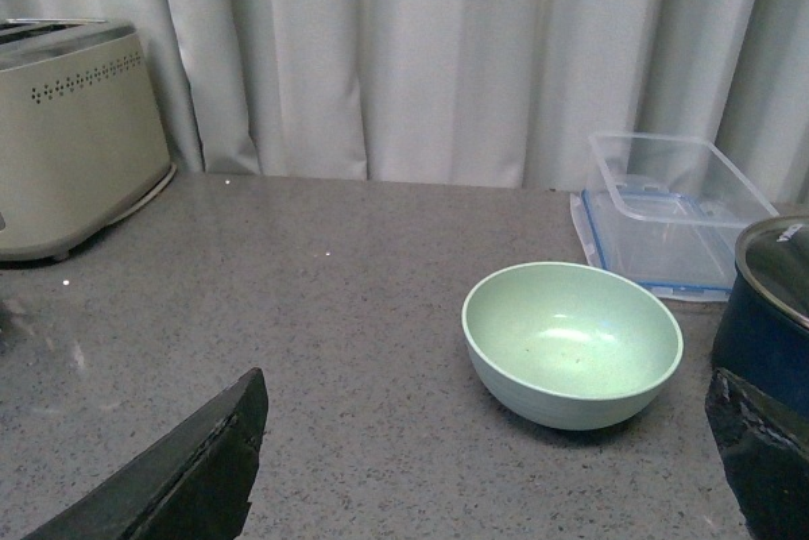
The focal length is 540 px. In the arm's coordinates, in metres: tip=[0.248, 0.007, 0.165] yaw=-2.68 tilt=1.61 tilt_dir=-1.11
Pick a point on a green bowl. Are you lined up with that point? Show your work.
Green bowl: pixel (573, 346)
Spot straight below the gripper: below the picture
Error right in the picture ≈ 0.092 m
Error up in the picture ≈ 0.239 m
Picture right, in the arm's axes = (cos(yaw), sin(yaw)) = (cos(-2.68), sin(-2.68)) = (-0.895, -0.445)
Picture up, in the arm's axes = (-sin(yaw), cos(yaw)) = (0.445, -0.895)
Move = error right · picture right + error up · picture up = 0.092 · (-0.895, -0.445) + 0.239 · (0.445, -0.895) = (0.024, -0.255) m
New position = tip + move = (0.248, 0.007) + (0.024, -0.255) = (0.272, -0.248) m
Distance to move = √(0.024² + (-0.255)²) = 0.256 m
Lined up (within 0.02 m)? 0.256 ≥ 0.02, so no
